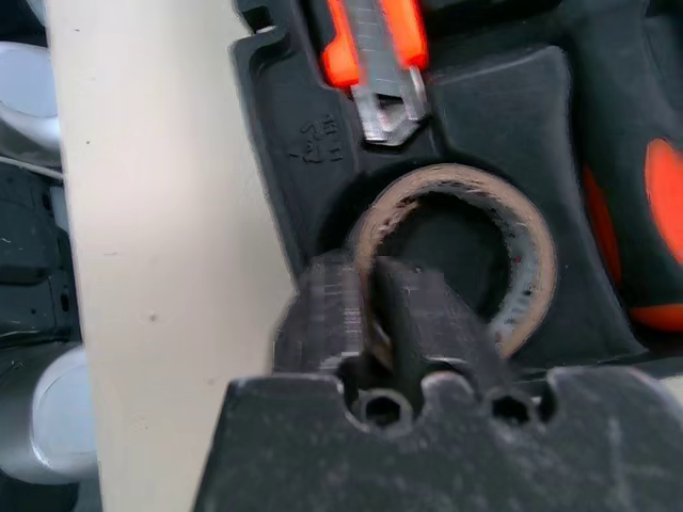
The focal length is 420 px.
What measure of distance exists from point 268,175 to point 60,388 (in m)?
0.250

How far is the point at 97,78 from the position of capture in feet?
0.490

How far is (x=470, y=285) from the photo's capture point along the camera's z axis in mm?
110

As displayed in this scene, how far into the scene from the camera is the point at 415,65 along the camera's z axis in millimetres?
112

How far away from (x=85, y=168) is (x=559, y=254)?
15.1cm

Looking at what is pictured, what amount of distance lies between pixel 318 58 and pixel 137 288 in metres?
0.093

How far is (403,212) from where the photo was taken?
0.348ft

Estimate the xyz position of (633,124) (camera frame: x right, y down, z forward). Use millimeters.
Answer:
(71, -30, 101)

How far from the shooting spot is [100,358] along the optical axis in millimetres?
141

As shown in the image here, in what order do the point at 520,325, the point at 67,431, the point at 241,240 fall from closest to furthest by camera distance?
the point at 520,325 → the point at 241,240 → the point at 67,431

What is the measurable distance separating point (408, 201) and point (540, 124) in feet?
0.126

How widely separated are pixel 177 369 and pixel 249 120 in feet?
0.272

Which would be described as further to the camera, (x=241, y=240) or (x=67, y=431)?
(x=67, y=431)

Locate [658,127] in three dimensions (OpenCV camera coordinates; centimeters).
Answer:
(7.6, -2.9, 10.0)

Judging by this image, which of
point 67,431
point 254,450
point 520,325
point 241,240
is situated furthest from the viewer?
point 67,431

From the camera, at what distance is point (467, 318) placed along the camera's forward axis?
7.1 cm

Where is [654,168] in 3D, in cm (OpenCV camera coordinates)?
(7.5, -1.9, 9.9)

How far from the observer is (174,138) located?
0.476 feet

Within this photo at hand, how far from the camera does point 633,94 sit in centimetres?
10.1

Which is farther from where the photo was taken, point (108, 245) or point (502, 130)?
point (108, 245)

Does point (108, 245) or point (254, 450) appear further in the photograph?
point (108, 245)

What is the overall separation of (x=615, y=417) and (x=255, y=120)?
0.319ft

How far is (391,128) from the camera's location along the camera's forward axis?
11.1 centimetres
